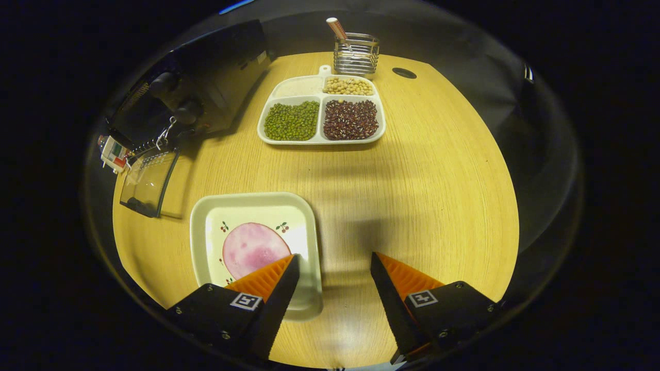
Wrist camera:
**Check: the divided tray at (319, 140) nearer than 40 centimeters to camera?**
yes

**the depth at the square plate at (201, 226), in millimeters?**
154 millimeters

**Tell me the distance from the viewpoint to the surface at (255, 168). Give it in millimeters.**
181 millimeters

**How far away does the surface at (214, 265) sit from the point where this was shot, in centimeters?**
14 centimeters

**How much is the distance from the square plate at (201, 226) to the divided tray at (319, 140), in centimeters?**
19 centimeters

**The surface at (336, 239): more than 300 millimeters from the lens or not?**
no

